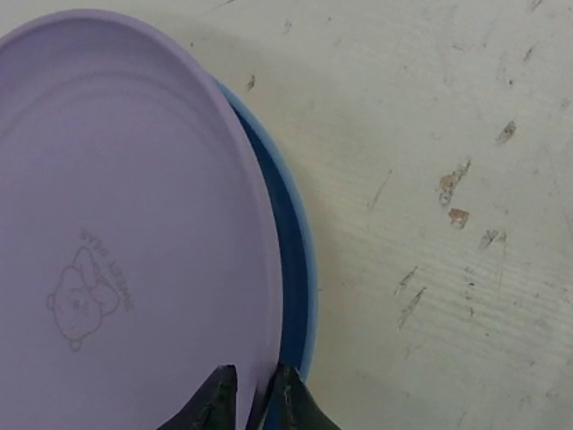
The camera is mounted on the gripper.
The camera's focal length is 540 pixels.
[request] How far to the side of the end effector does the purple plate at column 83, row 256 lie?
[reply] From here, 7.4 centimeters to the left.
[request] After a 10 centimeters push forward along its pointing axis, is the end effector still shy of the purple plate at column 83, row 256? Return a boolean.
[reply] false
[request] I need to line up with the blue plate at column 294, row 239. How far sideways?
[reply] Approximately 0.9 centimeters to the right.
